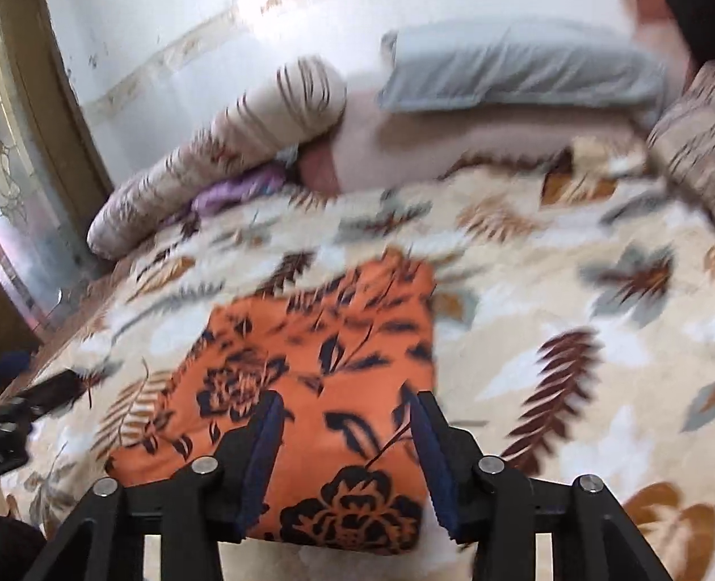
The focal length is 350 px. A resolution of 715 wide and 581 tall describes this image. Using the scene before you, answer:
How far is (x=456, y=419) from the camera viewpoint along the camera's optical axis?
24.7 centimetres

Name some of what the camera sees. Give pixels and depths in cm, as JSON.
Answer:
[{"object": "purple cloth", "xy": [236, 190], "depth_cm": 67.8}]

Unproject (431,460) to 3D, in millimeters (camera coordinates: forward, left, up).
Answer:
(89, -21, -48)

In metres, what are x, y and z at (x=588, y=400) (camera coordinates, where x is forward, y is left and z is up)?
(0.218, -0.180, -0.082)

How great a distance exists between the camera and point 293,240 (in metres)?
0.583

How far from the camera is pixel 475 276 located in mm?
384

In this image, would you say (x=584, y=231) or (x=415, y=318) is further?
(x=584, y=231)

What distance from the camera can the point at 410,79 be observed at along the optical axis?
51.1 cm

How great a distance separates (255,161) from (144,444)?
22.85 inches

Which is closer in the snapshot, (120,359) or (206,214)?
(120,359)

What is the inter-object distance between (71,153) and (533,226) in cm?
140.7

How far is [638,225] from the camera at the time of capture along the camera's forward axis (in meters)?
0.361

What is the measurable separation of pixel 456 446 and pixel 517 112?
0.638 metres

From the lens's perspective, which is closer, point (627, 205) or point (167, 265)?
point (627, 205)

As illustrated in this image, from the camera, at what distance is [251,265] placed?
0.538 meters

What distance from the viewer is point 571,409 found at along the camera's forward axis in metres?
0.218

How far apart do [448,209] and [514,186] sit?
129 mm

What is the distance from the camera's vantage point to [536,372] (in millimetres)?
258
